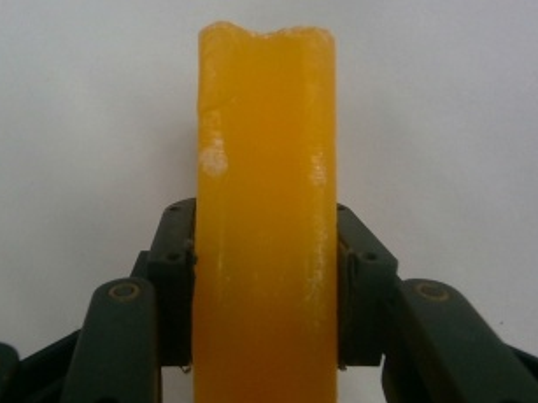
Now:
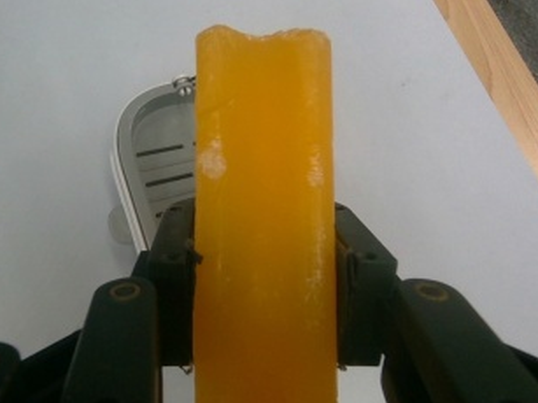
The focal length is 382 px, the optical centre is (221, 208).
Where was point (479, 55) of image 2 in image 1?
out of view
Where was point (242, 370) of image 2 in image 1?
moved
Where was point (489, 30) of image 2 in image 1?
out of view
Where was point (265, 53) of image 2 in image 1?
moved
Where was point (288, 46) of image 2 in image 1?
moved
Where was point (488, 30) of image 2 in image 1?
out of view
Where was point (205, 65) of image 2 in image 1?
moved
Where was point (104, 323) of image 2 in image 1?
on the gripper
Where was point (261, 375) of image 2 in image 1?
moved
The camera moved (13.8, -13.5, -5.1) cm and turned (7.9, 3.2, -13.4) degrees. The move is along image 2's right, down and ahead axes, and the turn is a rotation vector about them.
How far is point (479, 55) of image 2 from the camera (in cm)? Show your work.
Same point in image 1: out of view, so can't triangulate
Estimated depth ≈ 28.8 cm
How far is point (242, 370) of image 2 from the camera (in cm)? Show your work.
Same point in image 1: it moved, so can't triangulate
Estimated depth ≈ 8.0 cm
